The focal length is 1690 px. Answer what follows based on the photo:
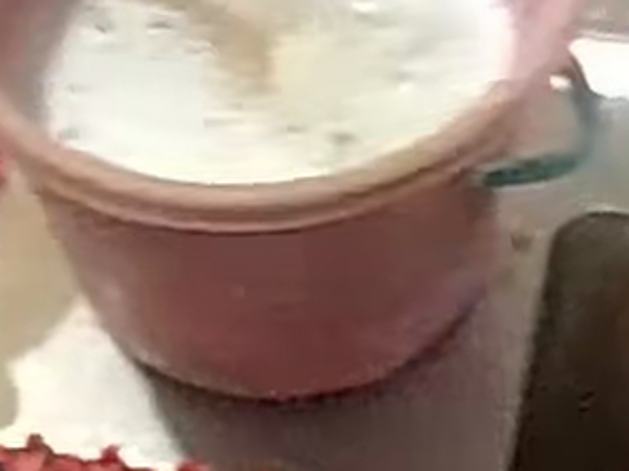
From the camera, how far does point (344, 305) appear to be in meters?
0.49

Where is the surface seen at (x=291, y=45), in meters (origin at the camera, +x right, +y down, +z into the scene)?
(-0.007, -0.055, 0.492)

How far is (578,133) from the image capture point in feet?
1.54

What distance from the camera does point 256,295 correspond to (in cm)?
48.4

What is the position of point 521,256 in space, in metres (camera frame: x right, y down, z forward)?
(0.067, 0.007, 0.548)

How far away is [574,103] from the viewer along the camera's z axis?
47.2cm

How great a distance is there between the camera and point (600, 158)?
570mm

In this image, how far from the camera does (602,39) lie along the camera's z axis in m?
0.59

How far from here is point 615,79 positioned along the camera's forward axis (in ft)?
1.93

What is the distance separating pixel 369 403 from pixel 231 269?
77 millimetres

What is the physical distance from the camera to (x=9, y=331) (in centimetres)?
55.5

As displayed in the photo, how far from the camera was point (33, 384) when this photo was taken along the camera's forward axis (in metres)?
0.53

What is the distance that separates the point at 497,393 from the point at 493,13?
0.12m

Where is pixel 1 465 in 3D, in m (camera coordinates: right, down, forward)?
(-0.095, 0.070, 0.517)
